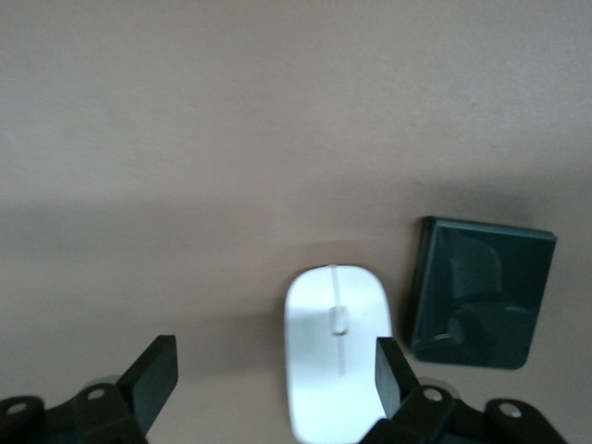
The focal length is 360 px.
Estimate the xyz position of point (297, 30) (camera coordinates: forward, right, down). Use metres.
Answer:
(0.185, -0.001, -0.101)

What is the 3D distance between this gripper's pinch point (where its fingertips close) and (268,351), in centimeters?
5.0

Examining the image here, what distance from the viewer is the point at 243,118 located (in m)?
0.190

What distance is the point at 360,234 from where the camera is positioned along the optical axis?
0.203 m

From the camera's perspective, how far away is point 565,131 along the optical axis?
199mm

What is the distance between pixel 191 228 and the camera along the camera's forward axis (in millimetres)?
198

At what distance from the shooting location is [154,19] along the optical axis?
0.180 m

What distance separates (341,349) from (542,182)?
148mm

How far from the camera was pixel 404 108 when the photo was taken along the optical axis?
0.634 feet

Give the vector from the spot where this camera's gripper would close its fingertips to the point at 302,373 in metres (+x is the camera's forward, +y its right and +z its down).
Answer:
(0.028, 0.012, 0.017)

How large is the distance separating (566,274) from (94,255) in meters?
0.274

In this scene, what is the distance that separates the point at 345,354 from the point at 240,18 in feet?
0.602

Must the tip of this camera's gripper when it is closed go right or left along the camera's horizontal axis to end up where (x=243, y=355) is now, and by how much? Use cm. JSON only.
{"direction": "left", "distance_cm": 2.2}

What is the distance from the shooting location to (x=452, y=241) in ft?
0.617

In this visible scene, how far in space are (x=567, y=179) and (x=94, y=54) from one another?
0.874 feet

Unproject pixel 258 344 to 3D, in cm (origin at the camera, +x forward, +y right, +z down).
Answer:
(21.1, -2.4, 7.0)

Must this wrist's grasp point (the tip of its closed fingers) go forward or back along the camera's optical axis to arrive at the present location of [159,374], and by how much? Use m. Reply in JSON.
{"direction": "back", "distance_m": 0.029}

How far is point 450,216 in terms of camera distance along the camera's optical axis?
0.668 feet

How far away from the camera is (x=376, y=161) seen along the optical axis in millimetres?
197

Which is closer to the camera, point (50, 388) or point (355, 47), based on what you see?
point (355, 47)

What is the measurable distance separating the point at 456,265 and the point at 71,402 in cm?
17.6

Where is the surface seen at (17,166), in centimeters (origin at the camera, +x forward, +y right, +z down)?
(18.8, -14.9, -3.1)

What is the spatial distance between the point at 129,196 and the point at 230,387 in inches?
4.93
